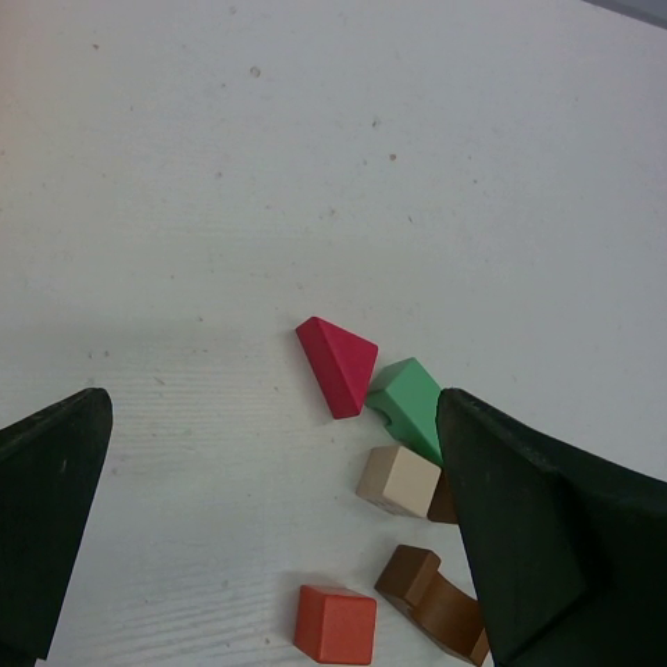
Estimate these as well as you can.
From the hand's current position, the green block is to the right.
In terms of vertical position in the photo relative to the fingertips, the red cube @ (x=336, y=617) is further down.
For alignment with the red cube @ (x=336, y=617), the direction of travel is right.
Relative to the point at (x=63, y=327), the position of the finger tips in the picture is lower.
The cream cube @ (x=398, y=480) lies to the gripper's right.
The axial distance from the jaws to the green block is 0.099 m.
